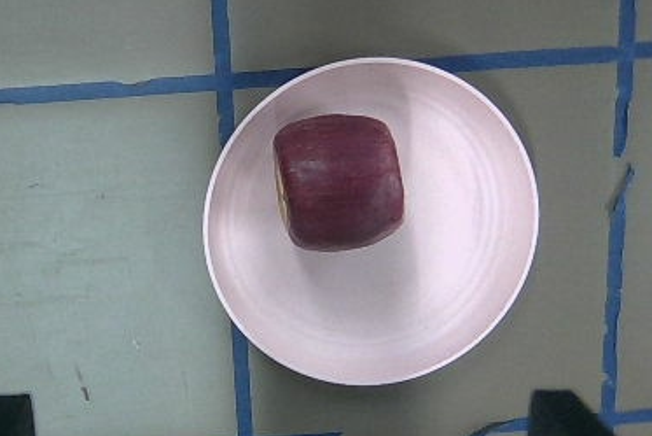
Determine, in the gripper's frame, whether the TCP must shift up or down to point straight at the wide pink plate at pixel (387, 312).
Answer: Down
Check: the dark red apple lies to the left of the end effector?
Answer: Nope
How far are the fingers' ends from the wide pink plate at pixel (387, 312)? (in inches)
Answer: ~14.4 inches
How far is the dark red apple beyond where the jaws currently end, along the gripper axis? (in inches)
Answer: ~10.4 inches
